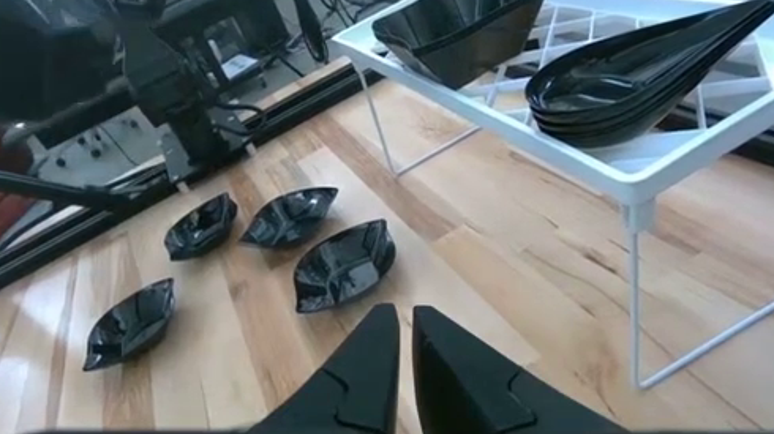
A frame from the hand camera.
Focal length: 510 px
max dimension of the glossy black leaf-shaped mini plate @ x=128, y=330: 9.0 centimetres
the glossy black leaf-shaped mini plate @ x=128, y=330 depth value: 46.6 centimetres
